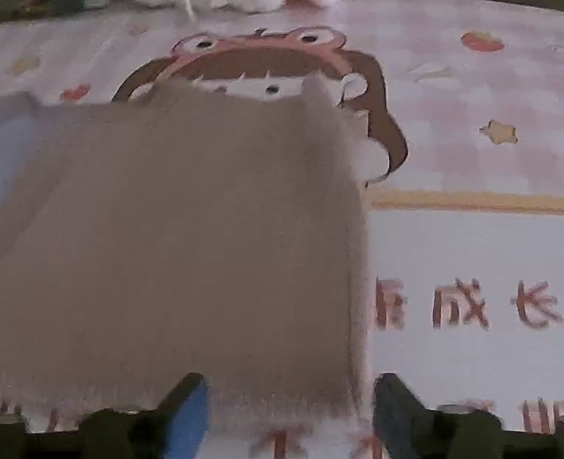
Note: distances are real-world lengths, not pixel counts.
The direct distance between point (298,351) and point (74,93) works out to 290 mm.
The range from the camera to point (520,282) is 242 mm.
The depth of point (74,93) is 395 mm.
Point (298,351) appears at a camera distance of 217 mm.
